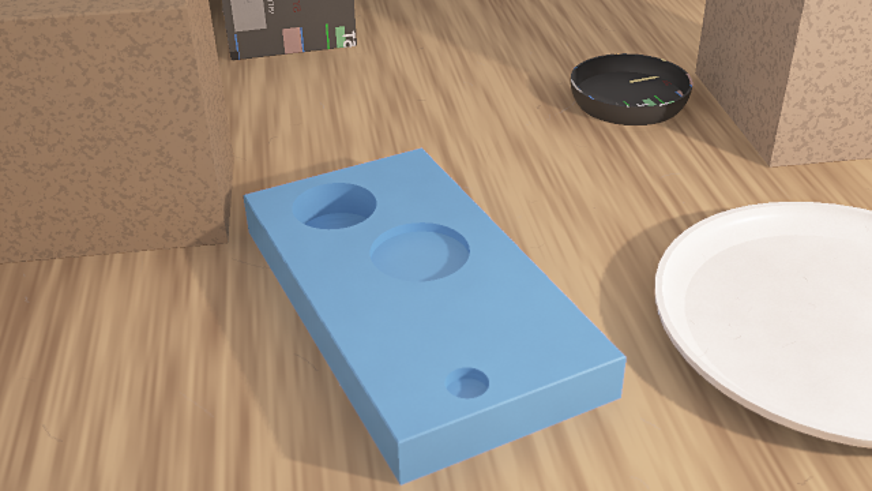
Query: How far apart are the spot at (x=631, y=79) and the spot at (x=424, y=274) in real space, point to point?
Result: 206 millimetres
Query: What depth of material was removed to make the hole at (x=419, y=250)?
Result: 4 millimetres
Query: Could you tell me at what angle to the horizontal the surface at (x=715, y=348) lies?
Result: 0°
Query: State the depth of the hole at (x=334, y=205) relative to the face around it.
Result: 15 millimetres
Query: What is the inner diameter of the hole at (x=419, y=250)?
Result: 37 millimetres
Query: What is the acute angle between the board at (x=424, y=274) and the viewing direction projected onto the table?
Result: 26°
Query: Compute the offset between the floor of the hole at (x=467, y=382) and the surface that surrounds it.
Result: 5 millimetres
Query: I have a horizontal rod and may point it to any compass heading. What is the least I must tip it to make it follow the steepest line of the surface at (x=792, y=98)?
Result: 90°
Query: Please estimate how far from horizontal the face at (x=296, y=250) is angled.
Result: 0°
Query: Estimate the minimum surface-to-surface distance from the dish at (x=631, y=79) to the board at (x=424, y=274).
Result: 97 millimetres
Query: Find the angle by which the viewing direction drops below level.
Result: 36°
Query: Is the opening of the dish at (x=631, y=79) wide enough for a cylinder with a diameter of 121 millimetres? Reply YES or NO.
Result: NO
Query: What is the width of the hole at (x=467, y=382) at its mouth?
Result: 14 millimetres
